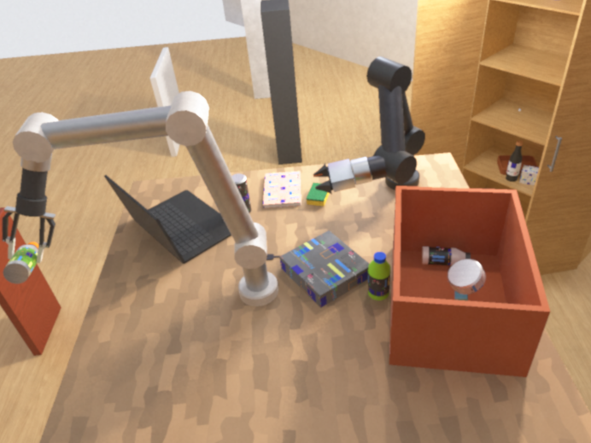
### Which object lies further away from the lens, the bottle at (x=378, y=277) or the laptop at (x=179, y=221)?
laptop

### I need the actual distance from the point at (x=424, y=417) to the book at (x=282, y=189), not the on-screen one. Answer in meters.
0.89

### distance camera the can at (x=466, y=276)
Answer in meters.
1.20

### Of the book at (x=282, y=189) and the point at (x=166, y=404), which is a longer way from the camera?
book at (x=282, y=189)

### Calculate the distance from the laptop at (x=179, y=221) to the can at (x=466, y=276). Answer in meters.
0.89

